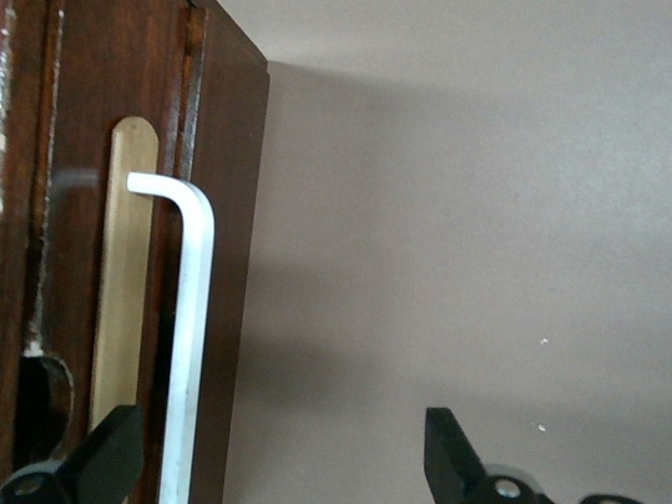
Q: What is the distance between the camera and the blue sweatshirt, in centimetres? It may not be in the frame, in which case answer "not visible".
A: not visible
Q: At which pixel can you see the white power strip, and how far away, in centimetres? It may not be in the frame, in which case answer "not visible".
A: not visible
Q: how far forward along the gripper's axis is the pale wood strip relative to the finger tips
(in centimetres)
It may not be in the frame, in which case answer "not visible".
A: 2.3 cm.
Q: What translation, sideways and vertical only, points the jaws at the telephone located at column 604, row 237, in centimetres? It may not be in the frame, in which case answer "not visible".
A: not visible
